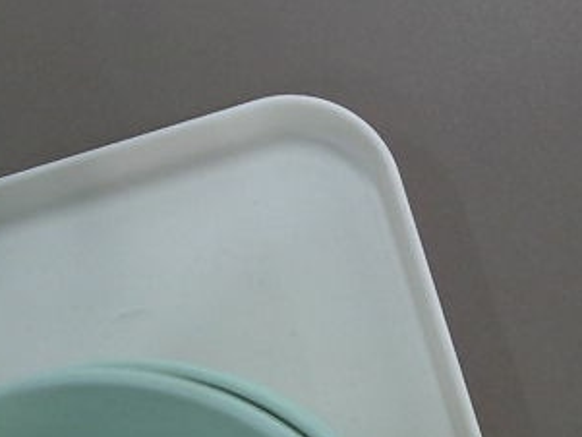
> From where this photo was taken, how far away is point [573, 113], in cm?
26.9 centimetres
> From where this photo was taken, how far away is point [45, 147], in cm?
29.5 centimetres
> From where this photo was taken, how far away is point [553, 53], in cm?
27.5 centimetres
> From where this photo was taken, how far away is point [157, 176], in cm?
28.4 centimetres
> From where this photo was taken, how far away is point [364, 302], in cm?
26.4 centimetres
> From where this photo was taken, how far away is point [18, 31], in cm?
30.7 centimetres
